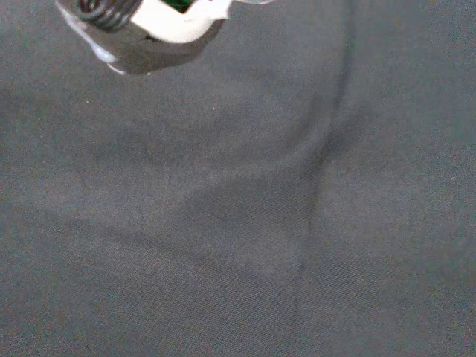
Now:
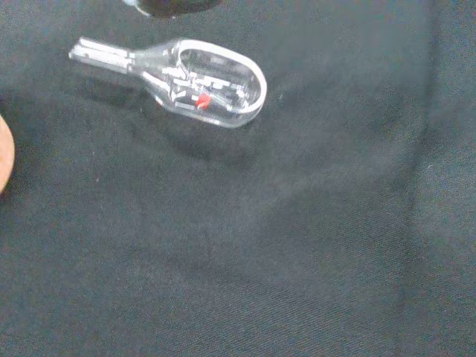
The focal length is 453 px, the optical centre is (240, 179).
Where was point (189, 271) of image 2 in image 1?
[123, 242]
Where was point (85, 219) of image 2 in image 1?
[32, 195]
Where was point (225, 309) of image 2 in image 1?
[153, 273]
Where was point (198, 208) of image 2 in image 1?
[135, 189]
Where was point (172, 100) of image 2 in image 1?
moved
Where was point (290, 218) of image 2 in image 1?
[214, 200]
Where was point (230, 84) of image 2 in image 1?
moved
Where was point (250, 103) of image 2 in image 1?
moved
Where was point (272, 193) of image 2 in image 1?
[200, 179]
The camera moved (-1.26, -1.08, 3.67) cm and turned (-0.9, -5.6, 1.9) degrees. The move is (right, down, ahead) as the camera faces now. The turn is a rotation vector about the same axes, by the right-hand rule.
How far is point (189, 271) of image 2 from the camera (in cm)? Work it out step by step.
Same point in image 1: (123, 242)
Lens distortion: small
Corrected for the turn = (123, 242) rotated by (0.9, 5.6, -1.9) degrees = (171, 237)
Shift in y = 237 - 271 = -34 px
Pixels from centre = 237 - 179 = 58 px
Depth = (focal length * move down - pixels from centre * move ahead) / shift = (453 * (-1.08) - 58 * 3.67) / (-34) = (-489.24 - 212.86) / (-34) = -702.1 / (-34) = 20.7 cm
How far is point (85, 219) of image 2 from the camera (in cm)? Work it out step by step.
Same point in image 1: (32, 195)
Lens distortion: small
Corrected for the turn = (32, 195) rotated by (0.9, 5.6, -1.9) degrees = (84, 193)
Shift in y = 193 - 219 = -26 px
Pixels from centre = 193 - 179 = 14 px
Depth = (focal length * move down - pixels from centre * move ahead) / shift = (453 * (-1.08) - 14 * 3.67) / (-26) = (-489.24 - 51.38) / (-26) = -540.62 / (-26) = 20.8 cm
